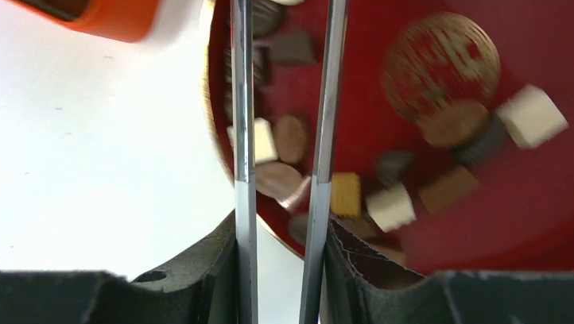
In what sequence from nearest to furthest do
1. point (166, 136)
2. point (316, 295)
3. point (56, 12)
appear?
1. point (316, 295)
2. point (56, 12)
3. point (166, 136)

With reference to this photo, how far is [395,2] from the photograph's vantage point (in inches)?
8.54

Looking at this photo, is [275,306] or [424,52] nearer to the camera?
[424,52]

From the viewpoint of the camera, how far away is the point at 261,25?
0.221m

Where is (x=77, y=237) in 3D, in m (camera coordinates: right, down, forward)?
(-0.183, 0.067, 0.296)

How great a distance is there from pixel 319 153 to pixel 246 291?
0.157 feet

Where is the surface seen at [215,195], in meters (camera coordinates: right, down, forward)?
(-0.055, 0.026, 0.267)

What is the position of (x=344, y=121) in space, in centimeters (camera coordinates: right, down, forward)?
(3.9, -2.8, 23.6)

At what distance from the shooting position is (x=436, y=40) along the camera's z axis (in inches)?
8.57

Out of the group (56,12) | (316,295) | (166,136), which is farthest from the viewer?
(166,136)

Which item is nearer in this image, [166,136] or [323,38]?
[323,38]

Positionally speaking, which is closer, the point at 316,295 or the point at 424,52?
the point at 316,295

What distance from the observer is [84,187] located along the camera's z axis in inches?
11.22

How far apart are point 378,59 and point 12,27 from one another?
27.9 centimetres

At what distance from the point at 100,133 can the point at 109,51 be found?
0.209 feet

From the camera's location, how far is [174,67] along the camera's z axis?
0.253 metres

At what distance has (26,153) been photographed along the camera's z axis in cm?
28.8

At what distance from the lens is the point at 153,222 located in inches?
11.06

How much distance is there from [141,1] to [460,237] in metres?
0.268

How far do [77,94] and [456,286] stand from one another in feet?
1.002

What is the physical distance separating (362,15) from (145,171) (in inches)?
7.77

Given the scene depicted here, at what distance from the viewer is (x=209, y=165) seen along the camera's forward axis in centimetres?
26.3

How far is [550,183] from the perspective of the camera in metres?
0.224
